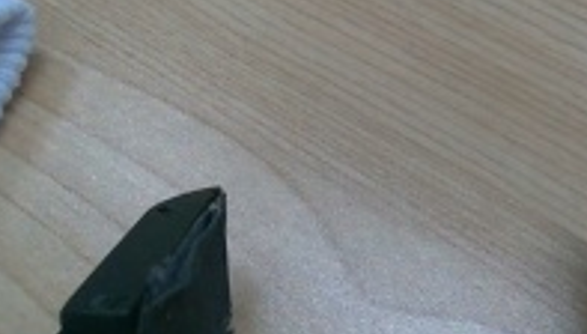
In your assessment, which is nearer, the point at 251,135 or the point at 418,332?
the point at 418,332

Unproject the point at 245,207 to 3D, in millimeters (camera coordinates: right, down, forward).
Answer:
(-8, 7, 118)

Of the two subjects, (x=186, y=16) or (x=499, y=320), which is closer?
(x=499, y=320)

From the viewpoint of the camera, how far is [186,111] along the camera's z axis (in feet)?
0.427

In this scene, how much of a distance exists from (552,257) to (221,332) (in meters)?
0.057

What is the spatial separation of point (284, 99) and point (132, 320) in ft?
0.235

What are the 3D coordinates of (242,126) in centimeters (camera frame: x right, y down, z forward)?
(-0.9, -0.8, 12.7)

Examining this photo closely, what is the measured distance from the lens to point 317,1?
0.461ft

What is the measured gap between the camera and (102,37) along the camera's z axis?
5.58 inches

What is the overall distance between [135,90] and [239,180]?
0.100 ft

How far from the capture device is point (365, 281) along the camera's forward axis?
109mm

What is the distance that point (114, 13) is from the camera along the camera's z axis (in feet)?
0.474

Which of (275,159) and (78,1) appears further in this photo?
(78,1)

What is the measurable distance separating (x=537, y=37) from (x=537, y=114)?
1.9 cm

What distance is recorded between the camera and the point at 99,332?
0.214 feet

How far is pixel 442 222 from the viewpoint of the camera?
11.2 cm

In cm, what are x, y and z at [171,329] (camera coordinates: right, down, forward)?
(-1.3, 1.8, 7.2)

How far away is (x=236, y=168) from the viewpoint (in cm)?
12.2

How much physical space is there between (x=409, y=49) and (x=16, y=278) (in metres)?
0.085

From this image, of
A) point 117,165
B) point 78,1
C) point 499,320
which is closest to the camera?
point 499,320

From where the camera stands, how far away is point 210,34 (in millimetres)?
139

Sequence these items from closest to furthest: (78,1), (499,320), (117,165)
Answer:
1. (499,320)
2. (117,165)
3. (78,1)

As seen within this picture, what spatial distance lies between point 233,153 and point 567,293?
2.55 inches
